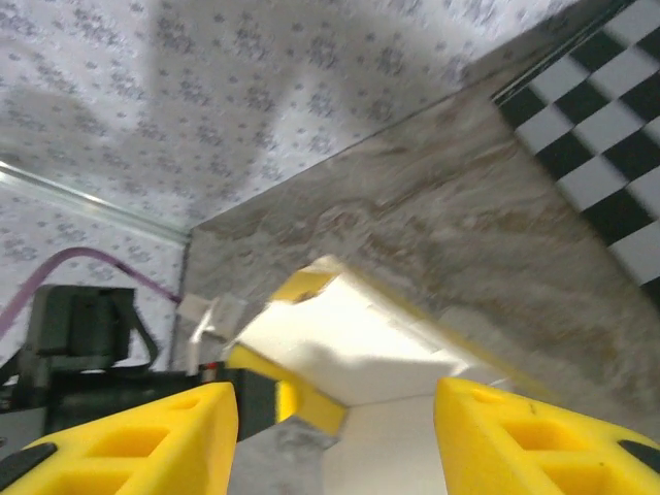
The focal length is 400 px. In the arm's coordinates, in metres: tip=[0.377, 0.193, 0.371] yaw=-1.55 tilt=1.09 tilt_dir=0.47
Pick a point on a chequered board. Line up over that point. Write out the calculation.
Chequered board: at (585, 108)
Going straight down, the gripper lands at: (611, 437)
Gap right in the image ≈ 0.072 m (measured parallel to the ground, though from here the point appears left of the landing spot)
Gap up in the image ≈ 0.284 m
Image right, in the arm's axes = (cos(yaw), sin(yaw)) = (cos(-1.55), sin(-1.55)) = (0.021, -1.000)
Image up, in the arm's axes = (-sin(yaw), cos(yaw)) = (1.000, 0.021)
Move = gap right * image right + gap up * image up = 0.072 * (0.021, -1.000) + 0.284 * (1.000, 0.021) = (0.286, -0.066) m
Goal = tip + move = (0.377, 0.193) + (0.286, -0.066) = (0.663, 0.127) m
Distance to move = sqrt(0.286^2 + (-0.066)^2) = 0.294 m
Lined up to begin with (within 0.02 m)? 0.294 >= 0.02, so no
